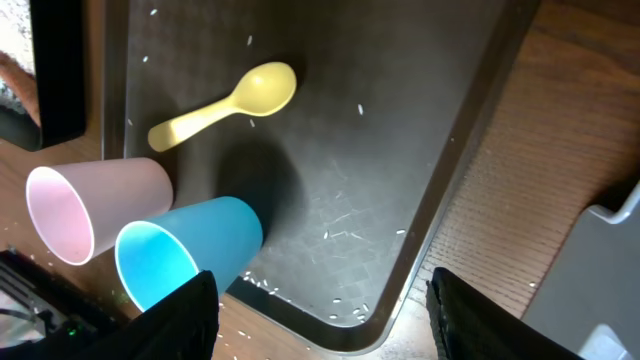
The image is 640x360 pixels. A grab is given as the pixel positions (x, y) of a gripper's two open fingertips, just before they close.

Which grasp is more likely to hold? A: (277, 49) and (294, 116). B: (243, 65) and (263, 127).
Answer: B

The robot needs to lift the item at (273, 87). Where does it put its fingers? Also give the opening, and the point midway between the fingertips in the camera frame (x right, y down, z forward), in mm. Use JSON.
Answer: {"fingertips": [[208, 91], [223, 135]], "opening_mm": 36, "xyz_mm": [-80, -51, 256]}

